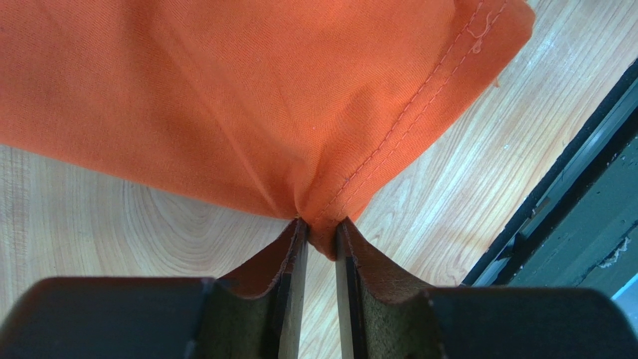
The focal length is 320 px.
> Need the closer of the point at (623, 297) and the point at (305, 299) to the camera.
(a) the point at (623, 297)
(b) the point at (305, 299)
b
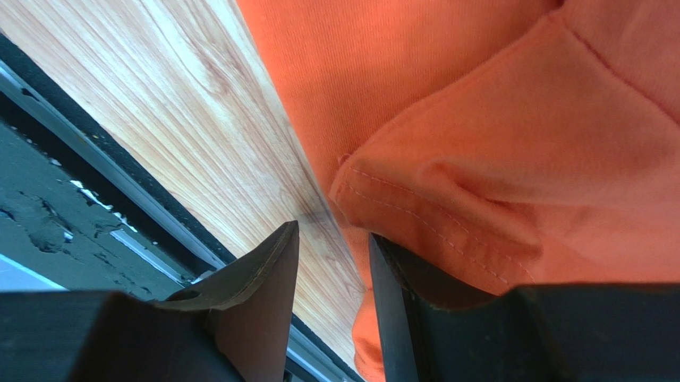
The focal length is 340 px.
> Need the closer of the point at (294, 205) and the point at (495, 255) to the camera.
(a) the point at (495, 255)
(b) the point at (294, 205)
a
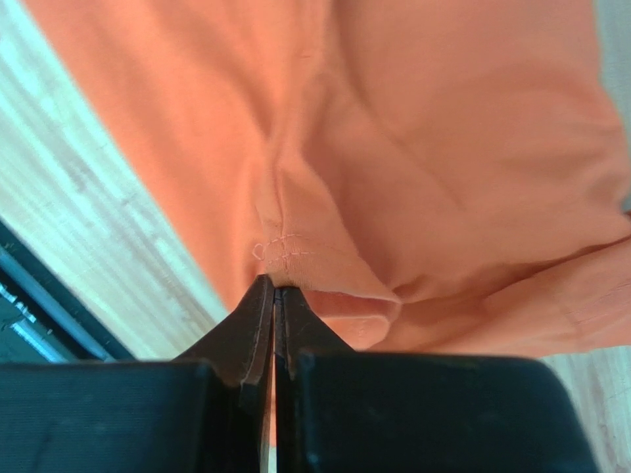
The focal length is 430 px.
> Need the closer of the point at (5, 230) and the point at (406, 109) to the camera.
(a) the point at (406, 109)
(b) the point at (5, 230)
a
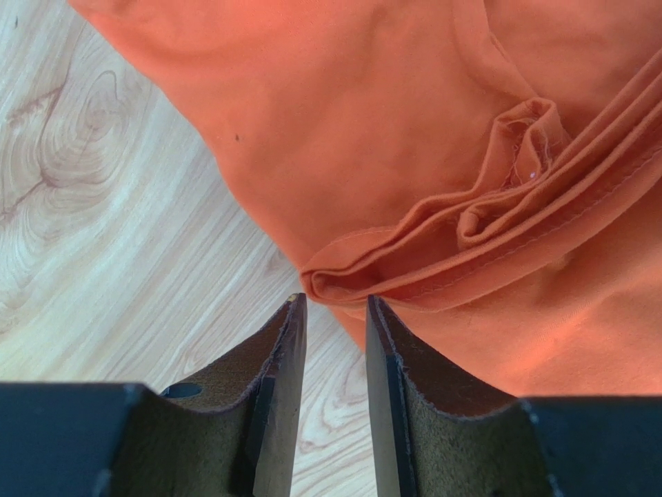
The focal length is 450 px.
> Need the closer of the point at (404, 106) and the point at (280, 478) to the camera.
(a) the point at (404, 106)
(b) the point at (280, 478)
b
